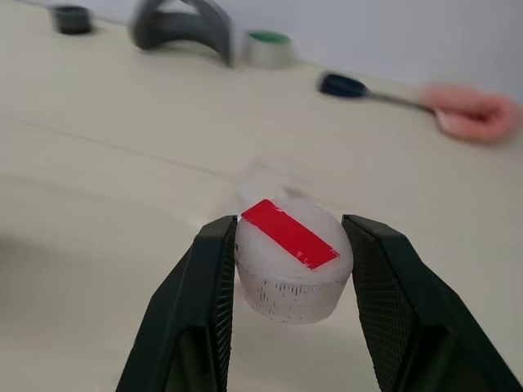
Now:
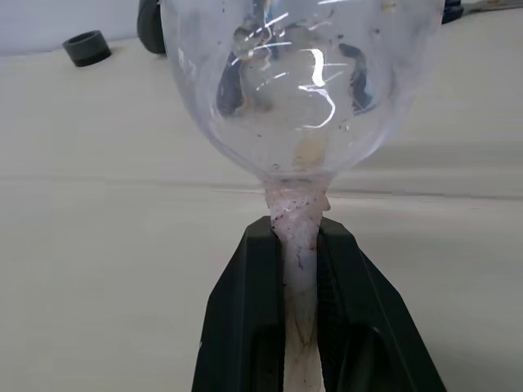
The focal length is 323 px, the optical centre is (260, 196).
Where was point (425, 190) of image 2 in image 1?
hidden
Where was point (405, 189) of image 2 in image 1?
hidden
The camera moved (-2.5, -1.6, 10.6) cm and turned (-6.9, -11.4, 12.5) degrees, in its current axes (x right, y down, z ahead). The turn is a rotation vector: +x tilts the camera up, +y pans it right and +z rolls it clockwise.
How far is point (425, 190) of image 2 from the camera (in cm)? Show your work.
In image 1: hidden, so can't triangulate
Depth by eye ≈ 17.8 cm
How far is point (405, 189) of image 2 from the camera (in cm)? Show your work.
In image 1: hidden, so can't triangulate
Depth by eye ≈ 18.0 cm
